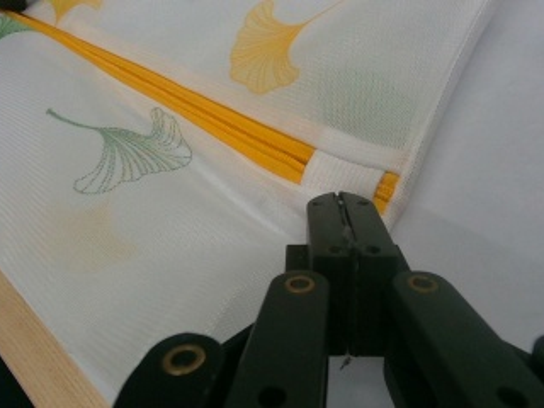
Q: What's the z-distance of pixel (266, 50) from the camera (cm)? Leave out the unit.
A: 14.4
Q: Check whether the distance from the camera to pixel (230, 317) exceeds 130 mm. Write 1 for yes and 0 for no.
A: 0
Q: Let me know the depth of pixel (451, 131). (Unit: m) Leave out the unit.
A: 0.108
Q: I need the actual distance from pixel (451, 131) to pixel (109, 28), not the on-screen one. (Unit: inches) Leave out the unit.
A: 6.7
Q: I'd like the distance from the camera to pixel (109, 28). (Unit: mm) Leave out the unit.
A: 191
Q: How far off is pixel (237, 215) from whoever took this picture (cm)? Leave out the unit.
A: 10.9
